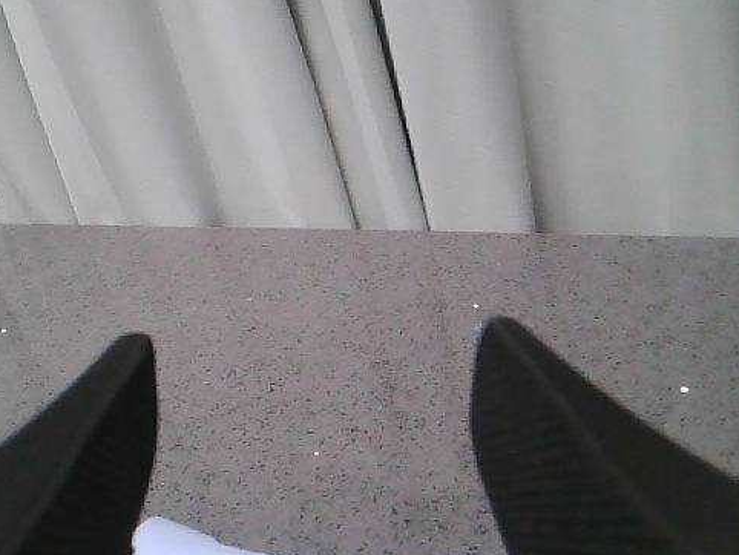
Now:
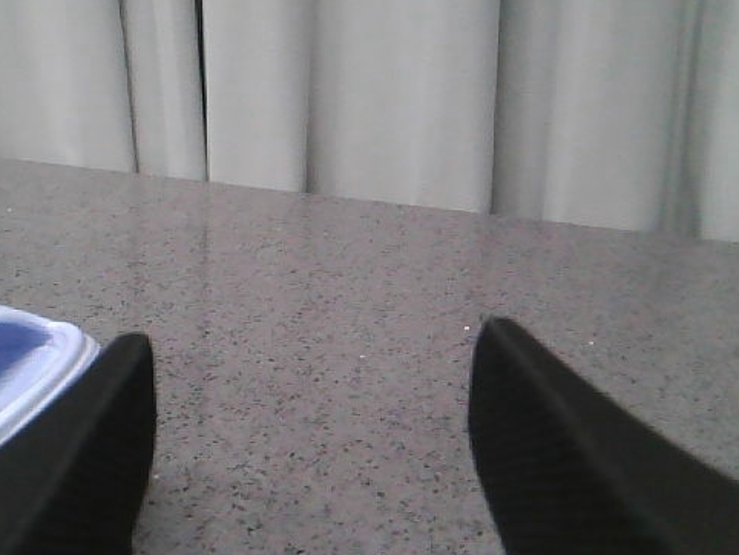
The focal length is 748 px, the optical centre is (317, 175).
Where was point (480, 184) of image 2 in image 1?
out of view
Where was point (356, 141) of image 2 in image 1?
[584, 166]
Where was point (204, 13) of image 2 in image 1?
[395, 66]
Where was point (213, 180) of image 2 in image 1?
[435, 229]
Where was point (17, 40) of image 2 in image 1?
[223, 116]
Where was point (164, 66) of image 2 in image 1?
[365, 124]
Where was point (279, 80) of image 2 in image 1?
[487, 121]
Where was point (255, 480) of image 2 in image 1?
out of view
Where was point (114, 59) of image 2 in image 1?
[314, 122]
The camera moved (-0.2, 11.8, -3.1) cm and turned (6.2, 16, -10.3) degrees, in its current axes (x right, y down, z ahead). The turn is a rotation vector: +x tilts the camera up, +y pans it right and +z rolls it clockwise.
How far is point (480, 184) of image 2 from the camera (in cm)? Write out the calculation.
In image 1: out of view, so can't triangulate
Depth by eye ≈ 64.6 cm
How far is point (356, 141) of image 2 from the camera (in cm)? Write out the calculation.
In image 1: (584, 166)
Lens distortion: small
Without the rotation = (584, 166) rotated by (-6.2, -16, 10.3) degrees = (357, 273)
Shift in y = 273 - 141 = 132 px
Pixels from centre = 273 - 175 = 98 px
Depth = (focal length · move down - pixels from centre · move ahead) / shift = (748 · 11.8 - 98 · (-3.1)) / 132 = (8826.4 - (-303.8)) / 132 = 9130.2 / 132 = 69.2 cm
